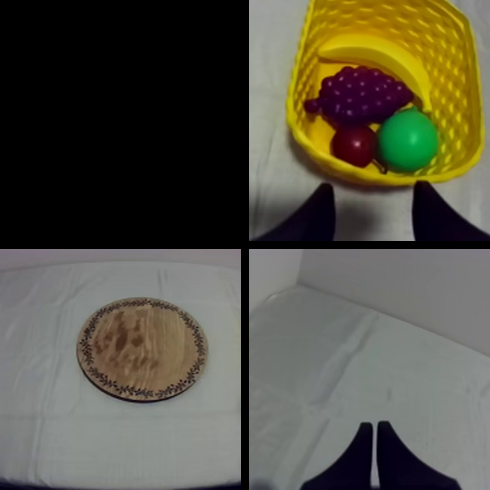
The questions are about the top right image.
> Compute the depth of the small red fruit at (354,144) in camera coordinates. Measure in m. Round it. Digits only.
0.29
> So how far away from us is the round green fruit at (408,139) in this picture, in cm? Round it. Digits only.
29
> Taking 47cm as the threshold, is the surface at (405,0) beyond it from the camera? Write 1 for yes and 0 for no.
0
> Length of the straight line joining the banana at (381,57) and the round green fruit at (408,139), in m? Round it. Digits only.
0.12
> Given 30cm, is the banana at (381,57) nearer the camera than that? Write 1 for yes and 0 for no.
0
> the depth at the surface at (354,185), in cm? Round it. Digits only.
32
